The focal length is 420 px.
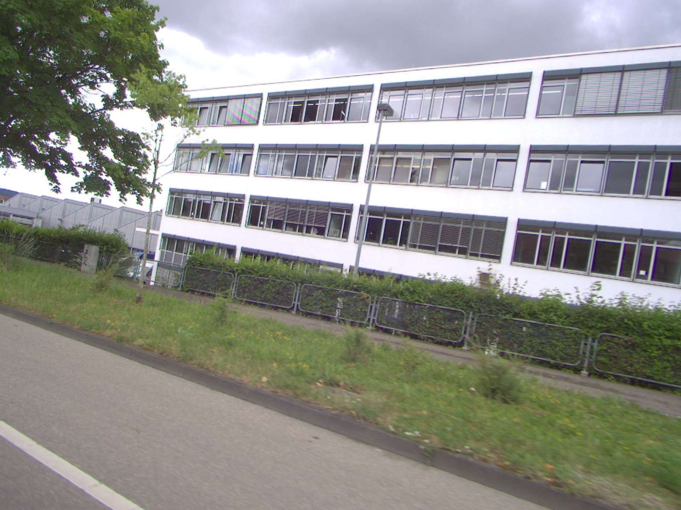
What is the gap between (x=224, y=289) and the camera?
14.0 metres

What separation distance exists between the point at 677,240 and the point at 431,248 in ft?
41.7

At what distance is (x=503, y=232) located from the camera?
73.1ft

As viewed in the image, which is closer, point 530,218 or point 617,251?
point 530,218

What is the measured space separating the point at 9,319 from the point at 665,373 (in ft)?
40.1

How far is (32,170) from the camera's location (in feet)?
49.5

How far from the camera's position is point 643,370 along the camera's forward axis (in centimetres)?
885

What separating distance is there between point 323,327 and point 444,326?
3090 mm

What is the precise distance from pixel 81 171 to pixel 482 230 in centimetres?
2159

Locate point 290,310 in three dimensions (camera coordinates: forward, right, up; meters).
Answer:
(12.83, -1.54, -1.65)

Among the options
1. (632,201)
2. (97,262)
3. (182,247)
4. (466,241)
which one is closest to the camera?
(97,262)

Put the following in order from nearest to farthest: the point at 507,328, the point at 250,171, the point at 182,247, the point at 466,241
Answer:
the point at 507,328 < the point at 466,241 < the point at 250,171 < the point at 182,247

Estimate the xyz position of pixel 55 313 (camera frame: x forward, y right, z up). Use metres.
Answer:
(6.72, -4.77, -0.95)

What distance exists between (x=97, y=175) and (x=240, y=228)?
15.9 meters

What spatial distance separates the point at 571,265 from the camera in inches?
1014

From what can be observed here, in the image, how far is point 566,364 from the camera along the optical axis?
942 centimetres

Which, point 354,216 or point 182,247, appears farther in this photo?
point 182,247

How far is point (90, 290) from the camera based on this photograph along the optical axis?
885 centimetres

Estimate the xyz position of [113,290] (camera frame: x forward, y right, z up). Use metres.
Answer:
(9.30, -5.22, -0.78)

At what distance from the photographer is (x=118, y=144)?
46.7 feet

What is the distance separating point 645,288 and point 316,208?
17.8m

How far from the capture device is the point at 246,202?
30.8 metres
